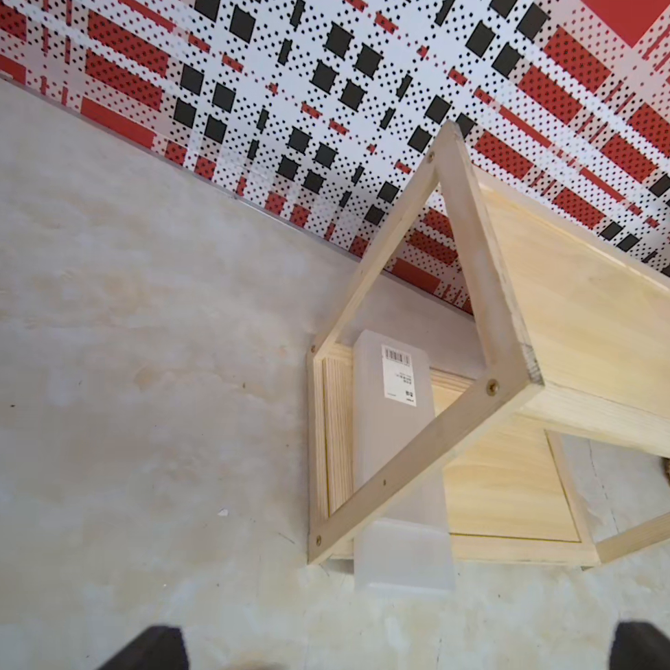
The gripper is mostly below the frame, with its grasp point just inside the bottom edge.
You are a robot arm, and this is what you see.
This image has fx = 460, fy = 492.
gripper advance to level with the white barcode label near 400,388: 300 millimetres.
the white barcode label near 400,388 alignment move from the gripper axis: 4 millimetres right, then 98 millimetres down.
